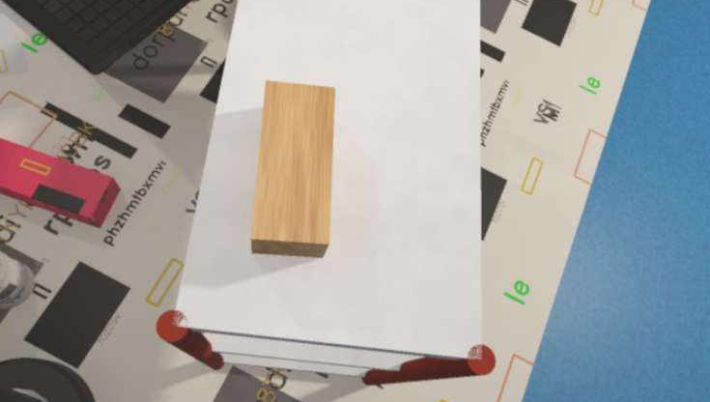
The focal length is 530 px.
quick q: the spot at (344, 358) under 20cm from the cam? No
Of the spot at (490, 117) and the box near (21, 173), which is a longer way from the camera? The spot at (490, 117)
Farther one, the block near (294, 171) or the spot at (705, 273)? The spot at (705, 273)
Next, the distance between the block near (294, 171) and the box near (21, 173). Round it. 40cm
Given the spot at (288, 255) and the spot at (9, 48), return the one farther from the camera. The spot at (9, 48)
